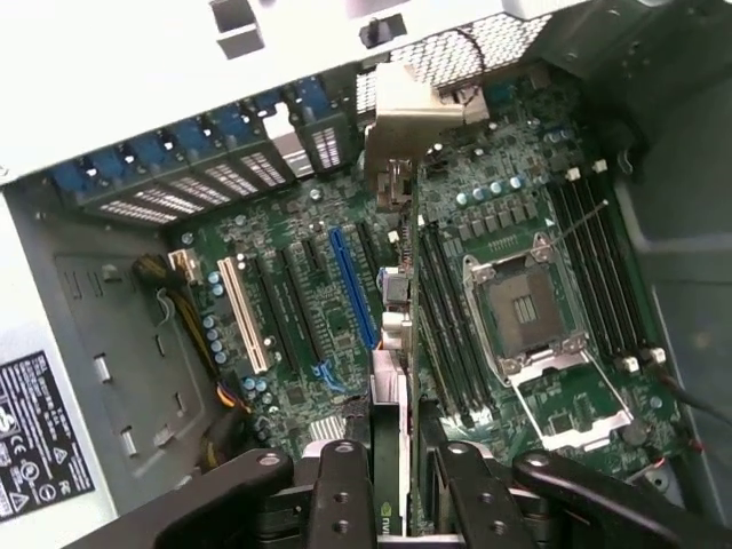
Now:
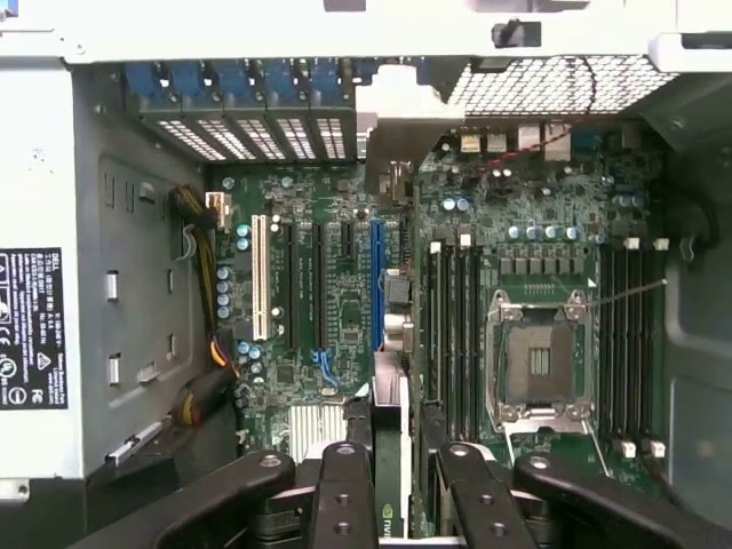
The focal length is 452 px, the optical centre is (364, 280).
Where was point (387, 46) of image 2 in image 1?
[271, 79]
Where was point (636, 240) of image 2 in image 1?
[576, 170]
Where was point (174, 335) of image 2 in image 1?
[179, 393]
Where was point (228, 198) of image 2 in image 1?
[191, 252]
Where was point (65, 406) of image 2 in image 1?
[93, 488]
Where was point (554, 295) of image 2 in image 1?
[518, 244]
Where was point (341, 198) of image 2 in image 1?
[294, 219]
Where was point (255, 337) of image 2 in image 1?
[256, 371]
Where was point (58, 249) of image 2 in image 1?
[42, 352]
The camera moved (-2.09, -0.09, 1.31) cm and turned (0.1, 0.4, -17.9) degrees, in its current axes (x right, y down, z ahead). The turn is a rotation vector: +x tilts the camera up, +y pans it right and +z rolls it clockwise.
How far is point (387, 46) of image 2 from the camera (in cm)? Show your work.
In image 1: (271, 79)
Lens distortion: small
Corrected for the turn = (271, 79) rotated by (-0.1, -0.4, 17.9) degrees = (334, 60)
Disparity in x = 334 − 387 = -53 px
Pixels from centre = 334 − 364 = -30 px
Depth = (focal length × move right − pixels from centre × move ahead) / disparity = (452 × (-2.09) − (-30) × 1.31) / (-53) = (-944.68 − (-39.3)) / (-53) = -905.38 / (-53) = 17.1 cm
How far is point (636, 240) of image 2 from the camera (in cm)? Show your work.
In image 1: (576, 170)
Lens distortion: small
Corrected for the turn = (576, 170) rotated by (-0.1, -0.4, 17.9) degrees = (595, 241)
Disparity in x = 595 − 636 = -41 px
Pixels from centre = 595 − 364 = 231 px
Depth = (focal length × move right − pixels from centre × move ahead) / disparity = (452 × (-2.09) − 231 × 1.31) / (-41) = (-944.68 − 302.61) / (-41) = -1247.29 / (-41) = 30.4 cm
